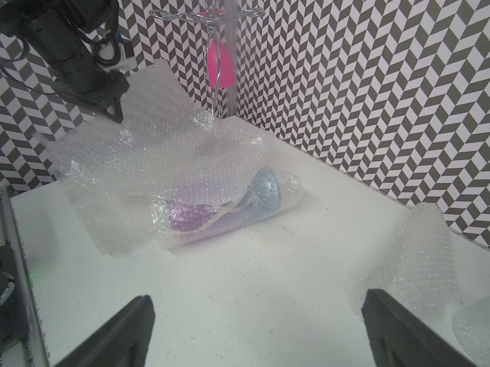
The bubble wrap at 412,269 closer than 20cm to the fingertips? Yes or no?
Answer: no
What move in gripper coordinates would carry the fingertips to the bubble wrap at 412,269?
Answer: 26.9cm to the right / 17.9cm down / 18.1cm forward
